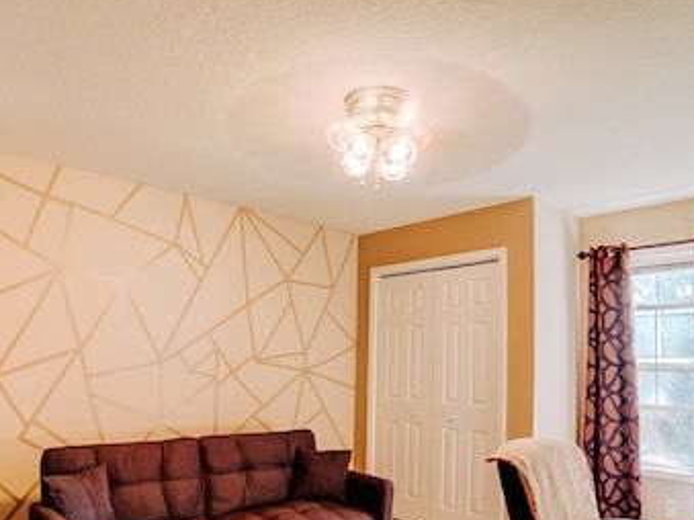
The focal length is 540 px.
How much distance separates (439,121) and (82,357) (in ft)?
8.80

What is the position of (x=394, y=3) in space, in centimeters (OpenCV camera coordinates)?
(16, -85, 195)

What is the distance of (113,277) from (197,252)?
25.2 inches

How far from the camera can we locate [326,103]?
8.60ft

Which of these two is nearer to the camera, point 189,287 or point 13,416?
point 13,416

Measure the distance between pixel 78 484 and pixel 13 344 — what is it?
1.06m

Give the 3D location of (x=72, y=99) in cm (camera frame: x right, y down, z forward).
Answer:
(-130, -74, 273)

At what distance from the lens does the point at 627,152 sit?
3.11 meters

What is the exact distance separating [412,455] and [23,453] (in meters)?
2.85

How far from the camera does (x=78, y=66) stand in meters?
2.44

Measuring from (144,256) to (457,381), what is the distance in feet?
8.30

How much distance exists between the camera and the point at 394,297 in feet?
15.8

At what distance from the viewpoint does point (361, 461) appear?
4792mm

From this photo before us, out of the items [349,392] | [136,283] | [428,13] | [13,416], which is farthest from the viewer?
[349,392]

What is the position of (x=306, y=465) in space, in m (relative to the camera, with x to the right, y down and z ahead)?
(-0.28, 1.47, 3.67)

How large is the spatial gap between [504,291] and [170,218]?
8.21ft

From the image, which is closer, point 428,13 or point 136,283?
point 428,13

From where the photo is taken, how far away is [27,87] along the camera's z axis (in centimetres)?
263

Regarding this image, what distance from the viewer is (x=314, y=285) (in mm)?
4837

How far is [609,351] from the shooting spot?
3840 mm

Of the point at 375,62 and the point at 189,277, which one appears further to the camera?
the point at 189,277

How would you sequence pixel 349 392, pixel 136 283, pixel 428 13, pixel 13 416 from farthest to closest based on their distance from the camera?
pixel 349 392, pixel 136 283, pixel 13 416, pixel 428 13

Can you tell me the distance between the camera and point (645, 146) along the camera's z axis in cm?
302
